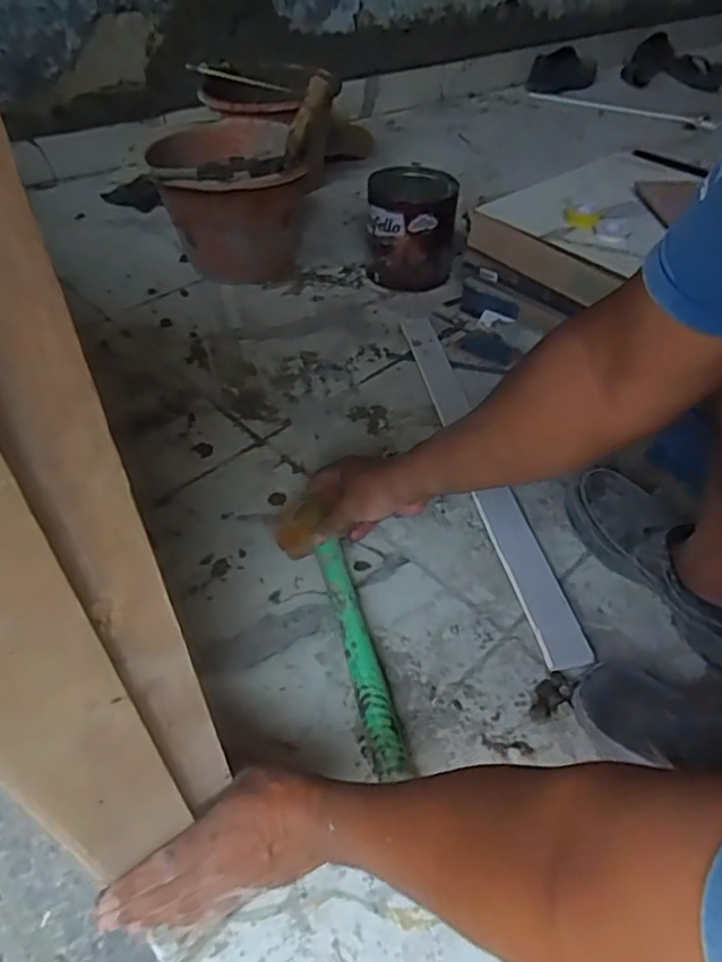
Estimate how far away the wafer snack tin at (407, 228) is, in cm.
110.1
